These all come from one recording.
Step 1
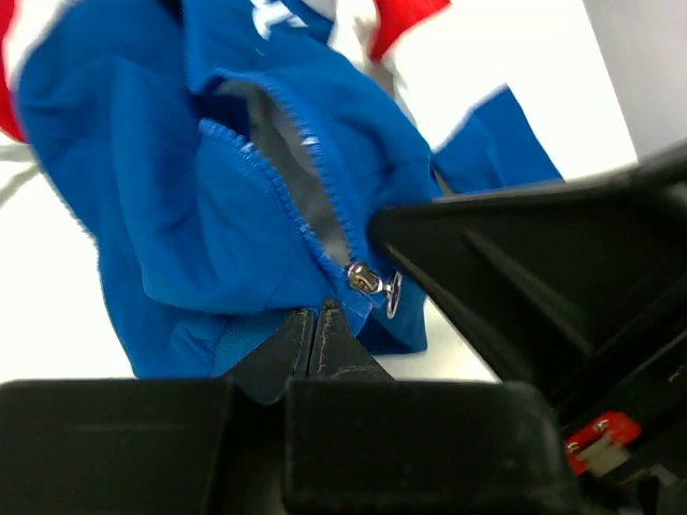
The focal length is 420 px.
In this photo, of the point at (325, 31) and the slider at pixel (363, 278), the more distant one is the point at (325, 31).
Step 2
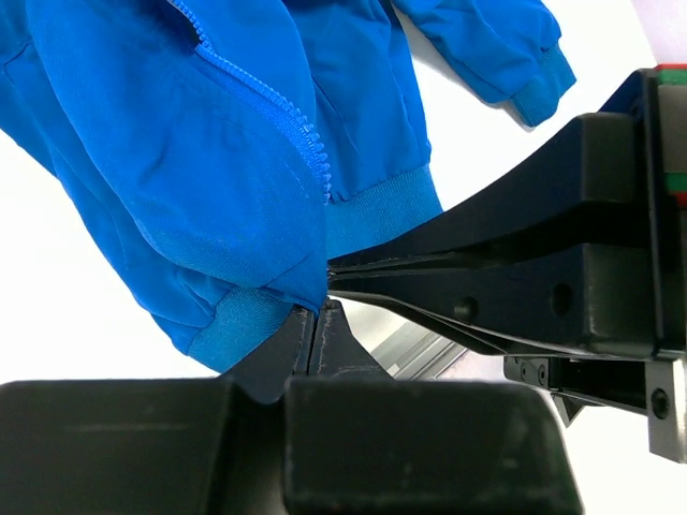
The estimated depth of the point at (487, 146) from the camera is 356 mm.
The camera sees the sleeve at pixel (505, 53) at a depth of 320 mm.
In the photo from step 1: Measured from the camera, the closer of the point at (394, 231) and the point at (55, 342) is the point at (394, 231).
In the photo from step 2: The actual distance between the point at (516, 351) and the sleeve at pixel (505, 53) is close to 272 mm.
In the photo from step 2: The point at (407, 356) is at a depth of 321 mm.
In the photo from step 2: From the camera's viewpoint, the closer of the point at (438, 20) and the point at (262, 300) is the point at (262, 300).
